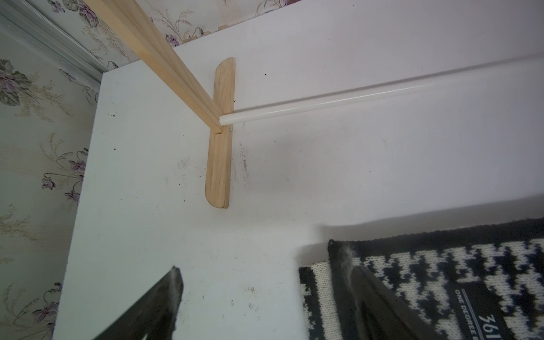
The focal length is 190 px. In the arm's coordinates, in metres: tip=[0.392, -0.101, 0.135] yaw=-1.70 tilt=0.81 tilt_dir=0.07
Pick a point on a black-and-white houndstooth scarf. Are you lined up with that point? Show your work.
Black-and-white houndstooth scarf: at (493, 265)
Spot straight below the gripper: (292, 253)
Offset right in the picture ≈ 0.166 m
Offset up in the picture ≈ -0.006 m
Picture right, in the arm's axes = (cos(yaw), sin(yaw)) = (cos(-1.70), sin(-1.70)) = (-0.129, -0.992)
Picture up, in the arm's axes = (-sin(yaw), cos(yaw)) = (0.992, -0.129)
Move = offset right × picture right + offset up × picture up = 0.166 × (-0.129, -0.992) + (-0.006) × (0.992, -0.129) = (-0.027, -0.164) m
Goal = tip + move = (0.392, -0.101) + (-0.027, -0.164) = (0.365, -0.265) m
Length of the move = √((-0.027)² + (-0.164)²) = 0.166 m
Lined up (within 0.02 m)? 0.166 ≥ 0.02, so no
